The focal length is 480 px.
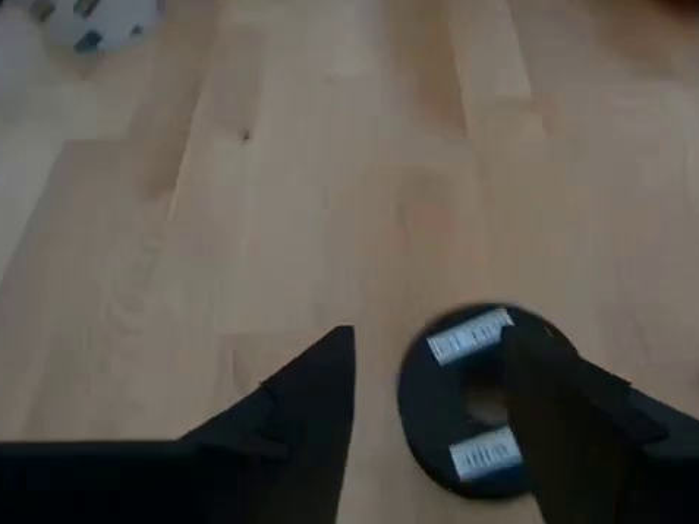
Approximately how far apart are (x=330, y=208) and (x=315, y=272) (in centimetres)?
4.0

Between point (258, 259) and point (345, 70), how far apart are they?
0.151 m

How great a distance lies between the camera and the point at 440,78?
302 mm

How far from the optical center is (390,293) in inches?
8.95

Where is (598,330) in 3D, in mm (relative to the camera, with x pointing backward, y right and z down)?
(-203, 110, 30)

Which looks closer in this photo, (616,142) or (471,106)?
(616,142)

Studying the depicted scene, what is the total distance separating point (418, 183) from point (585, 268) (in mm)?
96

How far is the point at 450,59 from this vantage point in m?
0.310

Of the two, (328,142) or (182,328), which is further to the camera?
(328,142)

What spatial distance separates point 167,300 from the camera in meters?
0.244

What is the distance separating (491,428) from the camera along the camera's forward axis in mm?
159

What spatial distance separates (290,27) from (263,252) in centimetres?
19.6

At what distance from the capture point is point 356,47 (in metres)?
0.330

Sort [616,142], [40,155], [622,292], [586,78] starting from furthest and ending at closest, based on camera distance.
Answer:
1. [40,155]
2. [586,78]
3. [616,142]
4. [622,292]

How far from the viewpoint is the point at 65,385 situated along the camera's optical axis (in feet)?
0.748

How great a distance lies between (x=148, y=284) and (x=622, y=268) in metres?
0.234

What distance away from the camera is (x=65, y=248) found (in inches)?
10.71

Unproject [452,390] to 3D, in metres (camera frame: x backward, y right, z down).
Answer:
(-0.168, 0.037, 0.046)

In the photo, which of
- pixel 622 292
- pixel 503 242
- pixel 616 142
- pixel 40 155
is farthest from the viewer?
pixel 40 155

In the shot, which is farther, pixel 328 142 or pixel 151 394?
pixel 328 142

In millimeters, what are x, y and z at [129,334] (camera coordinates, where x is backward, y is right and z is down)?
(-237, -106, 35)

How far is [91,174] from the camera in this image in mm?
300

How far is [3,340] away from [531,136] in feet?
0.976
